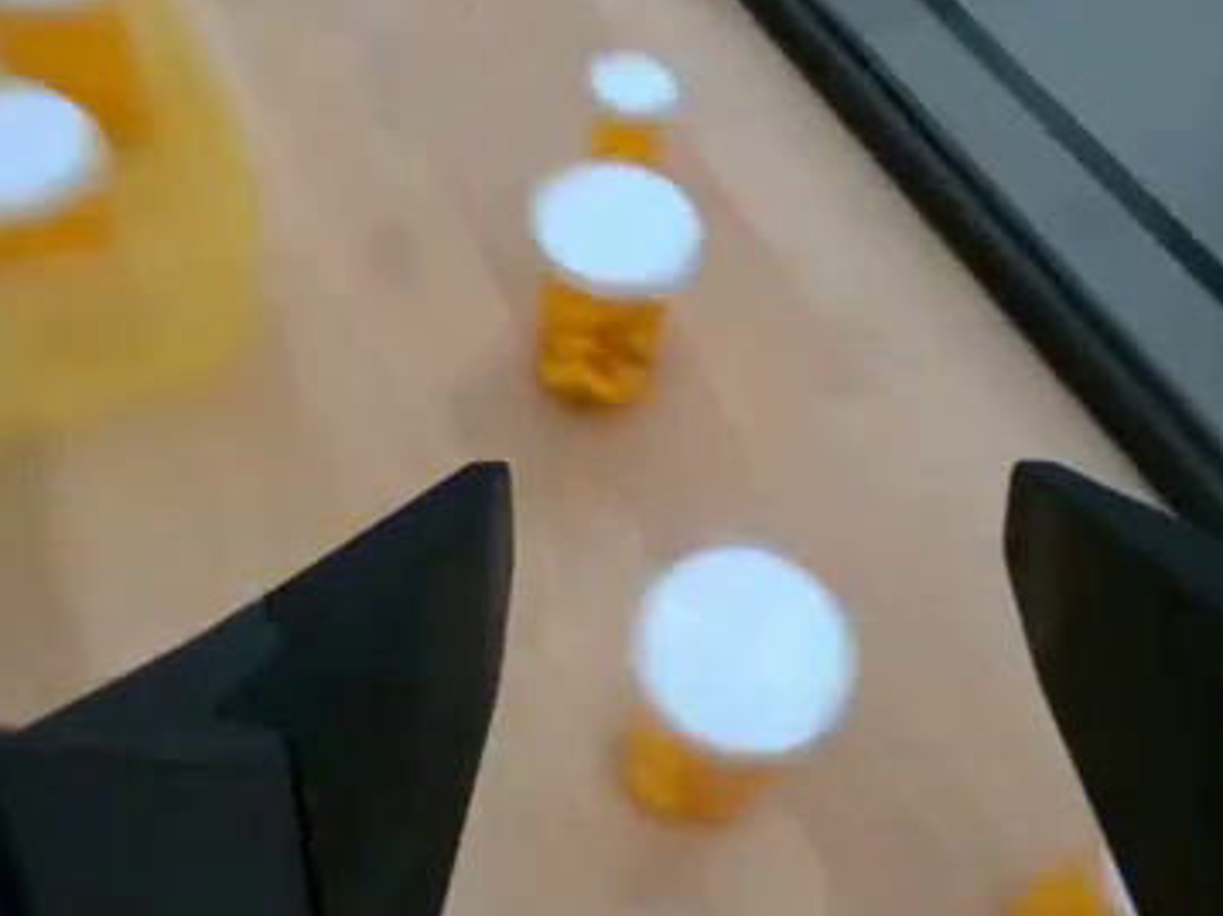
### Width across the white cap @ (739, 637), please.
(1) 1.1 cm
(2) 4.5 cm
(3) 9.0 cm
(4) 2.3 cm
(2)

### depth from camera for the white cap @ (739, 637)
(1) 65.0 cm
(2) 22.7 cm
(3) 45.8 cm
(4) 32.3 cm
(2)

